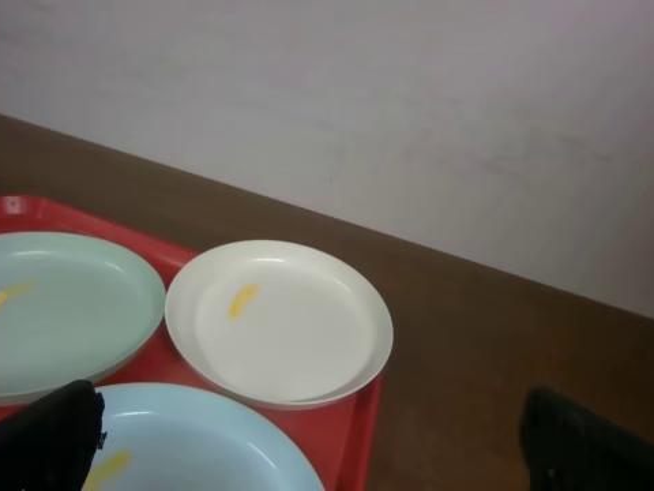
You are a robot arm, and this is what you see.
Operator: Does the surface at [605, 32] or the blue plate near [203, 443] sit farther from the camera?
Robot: The surface at [605, 32] is the farther one.
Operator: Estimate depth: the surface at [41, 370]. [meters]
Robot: I'd estimate 0.286 m.
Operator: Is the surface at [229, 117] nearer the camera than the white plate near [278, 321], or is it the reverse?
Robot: That's the white plate near [278, 321].
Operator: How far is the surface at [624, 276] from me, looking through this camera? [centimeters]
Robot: The depth is 61.9 cm.
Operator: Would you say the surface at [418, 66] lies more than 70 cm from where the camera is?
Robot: no
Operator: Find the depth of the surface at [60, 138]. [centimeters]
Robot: Its depth is about 64.5 cm.
